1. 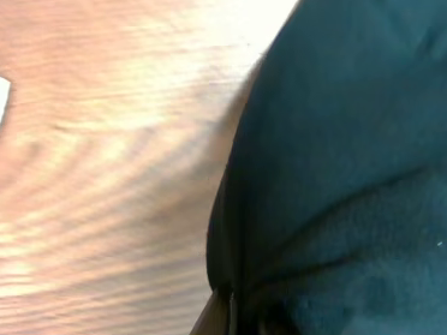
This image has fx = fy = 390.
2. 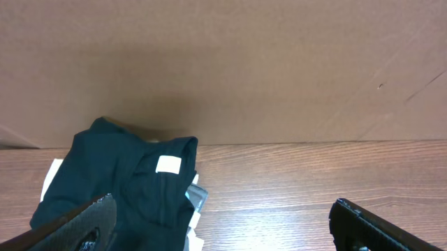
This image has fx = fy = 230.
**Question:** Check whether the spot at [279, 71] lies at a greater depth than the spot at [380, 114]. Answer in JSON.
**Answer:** {"result": false}

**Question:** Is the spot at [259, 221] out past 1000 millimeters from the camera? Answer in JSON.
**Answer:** {"result": false}

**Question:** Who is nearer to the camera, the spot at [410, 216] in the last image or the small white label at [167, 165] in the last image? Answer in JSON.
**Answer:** {"result": "small white label at [167, 165] in the last image"}

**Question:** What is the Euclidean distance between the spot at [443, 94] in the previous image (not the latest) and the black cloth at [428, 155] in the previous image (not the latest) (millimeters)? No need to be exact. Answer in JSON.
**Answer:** {"result_mm": 32}

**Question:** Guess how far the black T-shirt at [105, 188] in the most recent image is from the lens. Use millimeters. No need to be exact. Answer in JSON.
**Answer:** {"result_mm": 345}

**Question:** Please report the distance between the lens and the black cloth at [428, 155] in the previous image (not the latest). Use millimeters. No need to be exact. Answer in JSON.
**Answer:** {"result_mm": 186}

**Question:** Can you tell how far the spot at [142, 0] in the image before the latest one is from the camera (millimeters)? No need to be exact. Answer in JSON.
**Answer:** {"result_mm": 204}

